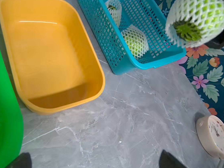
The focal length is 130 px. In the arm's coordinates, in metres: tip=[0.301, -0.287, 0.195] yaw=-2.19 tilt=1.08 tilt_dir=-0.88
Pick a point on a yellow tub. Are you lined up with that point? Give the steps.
Yellow tub: at (47, 56)
Going straight down, the gripper lands at: (52, 166)
Error right in the image ≈ -0.050 m
Error up in the image ≈ 0.208 m
Image right, in the arm's axes = (cos(yaw), sin(yaw)) = (cos(-2.19), sin(-2.19)) = (-0.580, -0.814)
Image up, in the arm's axes = (-sin(yaw), cos(yaw)) = (0.814, -0.580)
Move = error right × image right + error up × image up = -0.050 × (-0.580, -0.814) + 0.208 × (0.814, -0.580) = (0.198, -0.080) m
New position = tip + move = (0.301, -0.287) + (0.198, -0.080) = (0.499, -0.367) m
Length of the move = √(0.198² + (-0.080)²) = 0.214 m
Lined up (within 0.02 m)? 0.214 ≥ 0.02, so no
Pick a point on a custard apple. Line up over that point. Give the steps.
Custard apple: at (203, 10)
Going straight down, the gripper lands at: (52, 166)
Error right in the image ≈ 0.131 m
Error up in the image ≈ 0.171 m
Image right, in the arm's axes = (cos(yaw), sin(yaw)) = (cos(-2.19), sin(-2.19)) = (-0.580, -0.814)
Image up, in the arm's axes = (-sin(yaw), cos(yaw)) = (0.814, -0.580)
Move = error right × image right + error up × image up = 0.131 × (-0.580, -0.814) + 0.171 × (0.814, -0.580) = (0.063, -0.206) m
New position = tip + move = (0.301, -0.287) + (0.063, -0.206) = (0.364, -0.493) m
Length of the move = √(0.063² + (-0.206)²) = 0.215 m
Lined up to begin with (within 0.02 m)? 0.215 ≥ 0.02, so no
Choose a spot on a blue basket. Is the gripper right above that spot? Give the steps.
Blue basket: at (95, 31)
Going straight down, the gripper lands at: (52, 166)
Error right in the image ≈ 0.060 m
Error up in the image ≈ 0.325 m
Image right, in the arm's axes = (cos(yaw), sin(yaw)) = (cos(-2.19), sin(-2.19)) = (-0.580, -0.814)
Image up, in the arm's axes = (-sin(yaw), cos(yaw)) = (0.814, -0.580)
Move = error right × image right + error up × image up = 0.060 × (-0.580, -0.814) + 0.325 × (0.814, -0.580) = (0.230, -0.237) m
New position = tip + move = (0.301, -0.287) + (0.230, -0.237) = (0.531, -0.524) m
Length of the move = √(0.230² + (-0.237)²) = 0.330 m
Lined up (within 0.02 m)? 0.330 ≥ 0.02, so no
